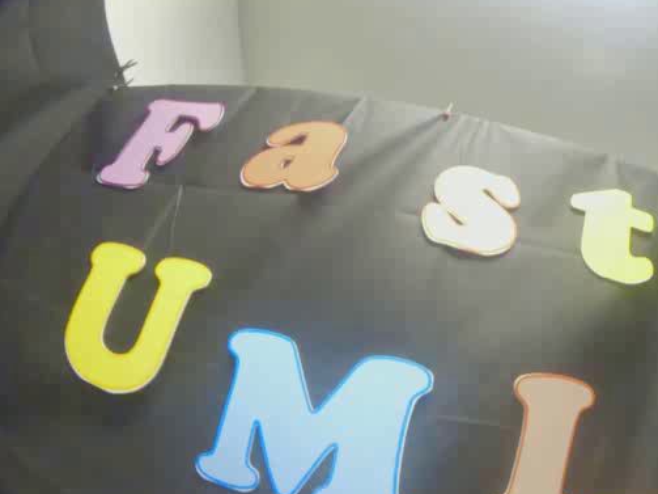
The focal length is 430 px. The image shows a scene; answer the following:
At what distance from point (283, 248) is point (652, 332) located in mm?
692

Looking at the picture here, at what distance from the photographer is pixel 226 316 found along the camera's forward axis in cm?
67.5

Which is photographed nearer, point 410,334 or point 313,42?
point 410,334

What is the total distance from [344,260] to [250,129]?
43.0cm

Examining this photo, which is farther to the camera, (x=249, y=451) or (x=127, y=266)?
(x=127, y=266)

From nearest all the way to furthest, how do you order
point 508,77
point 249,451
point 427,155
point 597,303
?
point 249,451 < point 597,303 < point 427,155 < point 508,77

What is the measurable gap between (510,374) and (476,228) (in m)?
0.30

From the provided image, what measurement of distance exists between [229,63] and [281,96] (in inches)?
23.33

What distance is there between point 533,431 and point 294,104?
0.89 metres

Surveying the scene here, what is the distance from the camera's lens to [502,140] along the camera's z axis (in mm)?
902

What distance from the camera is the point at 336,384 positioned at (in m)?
0.60

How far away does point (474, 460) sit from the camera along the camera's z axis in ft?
1.70

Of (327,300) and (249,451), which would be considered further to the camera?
(327,300)

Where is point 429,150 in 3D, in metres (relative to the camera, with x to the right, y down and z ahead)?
(0.193, -0.233, 0.871)

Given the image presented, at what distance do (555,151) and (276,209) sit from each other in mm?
633

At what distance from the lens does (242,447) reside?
55.7cm

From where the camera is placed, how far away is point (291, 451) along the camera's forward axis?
1.783 ft

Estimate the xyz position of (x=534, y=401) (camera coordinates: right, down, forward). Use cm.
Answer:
(30.4, 26.1, 55.6)

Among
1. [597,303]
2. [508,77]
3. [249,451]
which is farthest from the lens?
[508,77]

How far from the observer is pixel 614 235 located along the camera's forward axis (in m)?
0.74

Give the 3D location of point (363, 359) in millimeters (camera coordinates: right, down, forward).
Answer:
(47, 185, 616)

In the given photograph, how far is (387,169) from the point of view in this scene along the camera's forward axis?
834 millimetres

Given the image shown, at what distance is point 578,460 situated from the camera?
0.51m
